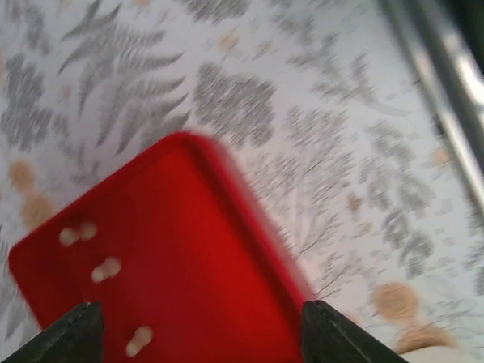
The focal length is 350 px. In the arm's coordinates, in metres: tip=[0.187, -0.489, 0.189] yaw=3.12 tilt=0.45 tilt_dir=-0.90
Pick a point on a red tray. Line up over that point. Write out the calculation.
Red tray: pixel (208, 283)
Where the gripper would land: (264, 225)
Error right in the image ~ -0.048 m
Error up in the image ~ -0.056 m
Image right, in the arm's axes = (cos(yaw), sin(yaw)) = (cos(3.12), sin(3.12)) = (-1.000, 0.022)
Image up, in the arm's axes = (-sin(yaw), cos(yaw)) = (-0.022, -1.000)
Move = error right * image right + error up * image up = -0.048 * (-1.000, 0.022) + (-0.056) * (-0.022, -1.000) = (0.049, 0.055) m
New position = tip + move = (0.187, -0.489) + (0.049, 0.055) = (0.236, -0.434) m
Distance to move = sqrt(0.049**2 + 0.055**2) = 0.074 m
Lined up before moving (within 0.02 m)? 0.074 >= 0.02, so no
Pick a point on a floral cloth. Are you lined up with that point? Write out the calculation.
Floral cloth: pixel (14, 93)
Where the gripper would land: (264, 225)
Error right in the image ~ -0.229 m
Error up in the image ~ 0.106 m
Image right, in the arm's axes = (cos(yaw), sin(yaw)) = (cos(3.12), sin(3.12)) = (-1.000, 0.022)
Image up, in the arm's axes = (-sin(yaw), cos(yaw)) = (-0.022, -1.000)
Move = error right * image right + error up * image up = -0.229 * (-1.000, 0.022) + 0.106 * (-0.022, -1.000) = (0.227, -0.111) m
New position = tip + move = (0.187, -0.489) + (0.227, -0.111) = (0.414, -0.600) m
Distance to move = sqrt(0.227**2 + (-0.111)**2) = 0.253 m
Lined up (within 0.02 m)? 0.253 >= 0.02, so no
